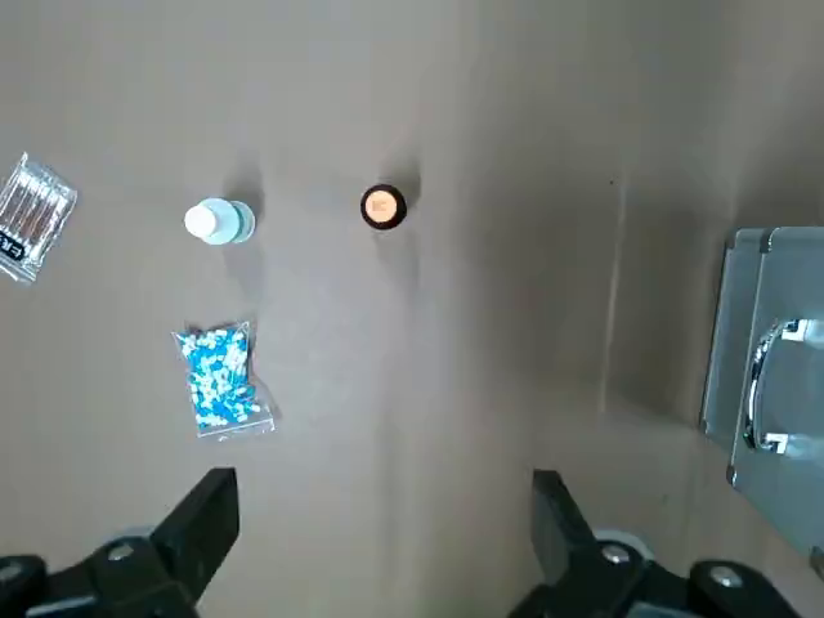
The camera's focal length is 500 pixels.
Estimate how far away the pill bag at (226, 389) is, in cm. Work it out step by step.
True span ≈ 12.9 cm
Endpoints: (212, 330), (238, 434)
Span in the image = √((238 - 212)² + (434 - 330)²) = 107 px
Depth = focal length · true span / span in the image = 500 · 12.9 / 107 = 60.3 cm
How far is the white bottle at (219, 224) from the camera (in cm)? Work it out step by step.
True span ≈ 4.4 cm
Endpoints: (219, 198), (219, 243)
Span in the image = 243 - 198 = 45 px
Depth = focal length · true span / span in the image = 500 · 4.4 / 45 = 48.9 cm
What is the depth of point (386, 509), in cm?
61.9
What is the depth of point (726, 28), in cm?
52.5
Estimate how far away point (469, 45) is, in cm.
52.6
